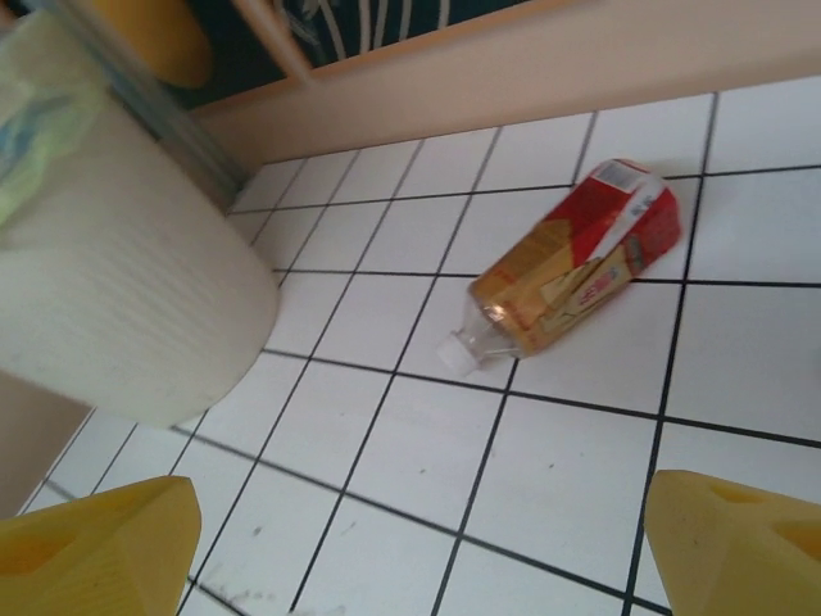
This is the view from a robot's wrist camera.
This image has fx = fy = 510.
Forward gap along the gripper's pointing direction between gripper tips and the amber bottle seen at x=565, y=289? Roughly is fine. Roughly 0.23 m.
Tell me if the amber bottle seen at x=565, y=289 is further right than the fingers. yes
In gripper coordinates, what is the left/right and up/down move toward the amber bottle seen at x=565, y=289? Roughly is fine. Right: 0.10 m, down: 0.06 m.
